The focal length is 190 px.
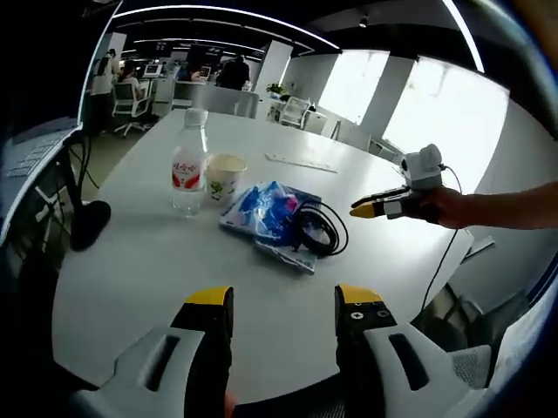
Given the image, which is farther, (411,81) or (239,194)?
(411,81)

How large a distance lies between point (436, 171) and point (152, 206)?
0.49 meters

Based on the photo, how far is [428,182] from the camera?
230 millimetres

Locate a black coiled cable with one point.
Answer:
[318,227]

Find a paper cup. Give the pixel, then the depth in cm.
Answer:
[224,178], 29.1 cm

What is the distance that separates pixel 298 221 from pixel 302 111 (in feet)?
11.38

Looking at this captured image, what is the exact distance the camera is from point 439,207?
0.23 metres

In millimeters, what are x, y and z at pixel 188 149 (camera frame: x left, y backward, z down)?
(126, -211, -77)

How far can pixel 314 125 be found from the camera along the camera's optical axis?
3436 mm

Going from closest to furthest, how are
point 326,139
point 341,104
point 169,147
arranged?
point 169,147 → point 326,139 → point 341,104

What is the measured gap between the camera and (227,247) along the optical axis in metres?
0.27

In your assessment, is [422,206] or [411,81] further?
[411,81]

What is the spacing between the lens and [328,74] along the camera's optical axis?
12.762ft

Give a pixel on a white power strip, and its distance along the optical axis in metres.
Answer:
(302,163), 0.646 metres

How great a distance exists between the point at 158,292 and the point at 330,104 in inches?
184.87

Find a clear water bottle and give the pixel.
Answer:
[189, 171]

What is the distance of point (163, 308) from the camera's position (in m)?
0.16

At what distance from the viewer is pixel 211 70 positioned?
2355mm

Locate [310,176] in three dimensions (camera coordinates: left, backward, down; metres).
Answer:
(-0.084, -0.579, -0.100)

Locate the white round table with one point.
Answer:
(174,262)

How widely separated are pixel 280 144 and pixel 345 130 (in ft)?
3.61

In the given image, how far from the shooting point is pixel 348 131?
5.148ft
